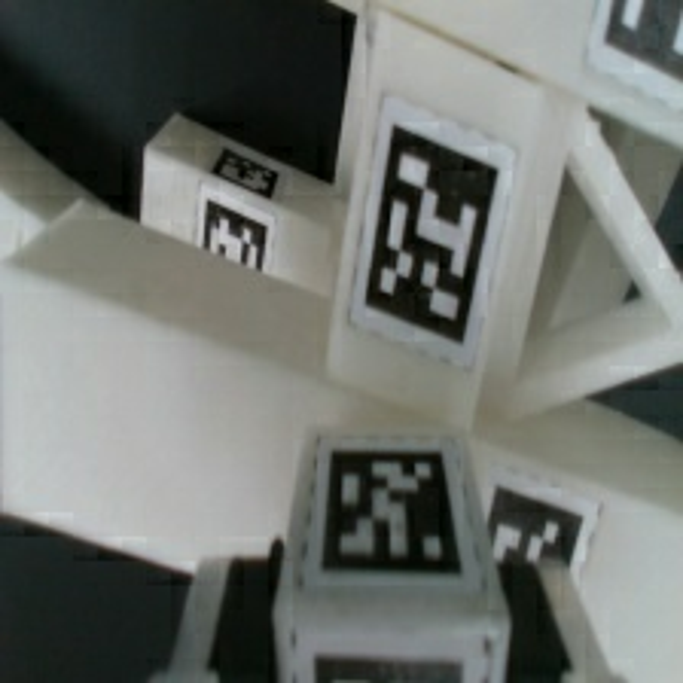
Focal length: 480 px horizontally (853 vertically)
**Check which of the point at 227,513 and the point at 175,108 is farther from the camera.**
point at 175,108

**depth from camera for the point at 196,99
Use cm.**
17.8

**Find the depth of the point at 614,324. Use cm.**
11.0

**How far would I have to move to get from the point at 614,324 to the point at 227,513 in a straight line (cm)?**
8.9

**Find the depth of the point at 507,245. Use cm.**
9.1

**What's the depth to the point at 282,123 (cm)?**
18.0

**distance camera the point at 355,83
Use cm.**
17.6

